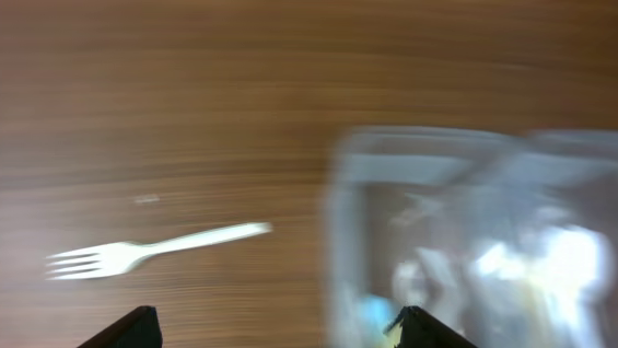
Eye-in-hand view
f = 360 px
Operator: From the wrist camera view, is the white fork near (151, 252) on the gripper's left side?
Robot: yes
Operator: What advance is still needed to bring the fingertips level with the white fork near (151, 252)?
Robot: roughly 181mm
